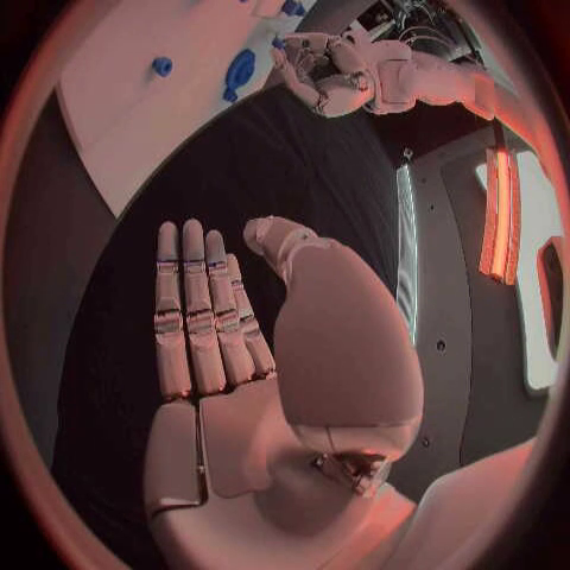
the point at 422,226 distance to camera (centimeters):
147
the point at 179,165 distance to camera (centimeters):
19
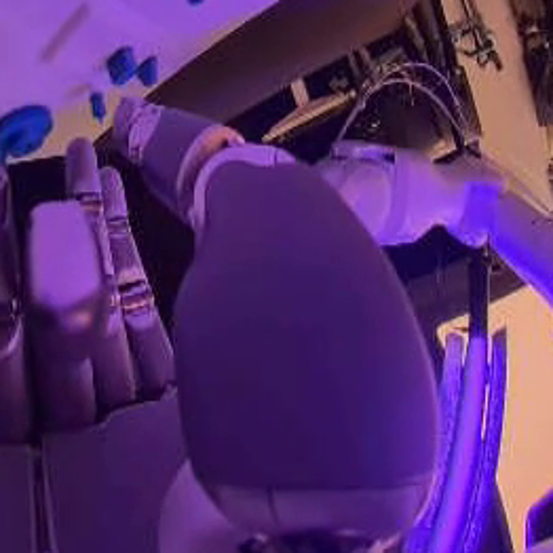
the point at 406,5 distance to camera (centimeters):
42
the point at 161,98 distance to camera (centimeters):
32
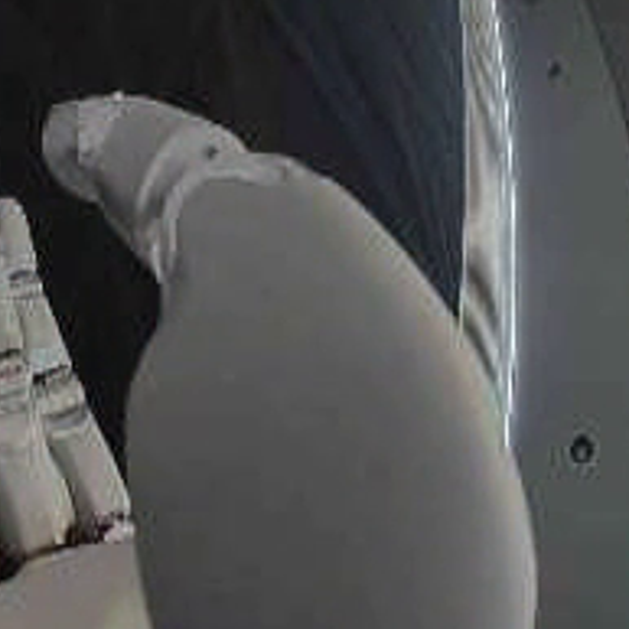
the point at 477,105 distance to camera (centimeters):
218
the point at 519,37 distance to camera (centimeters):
210
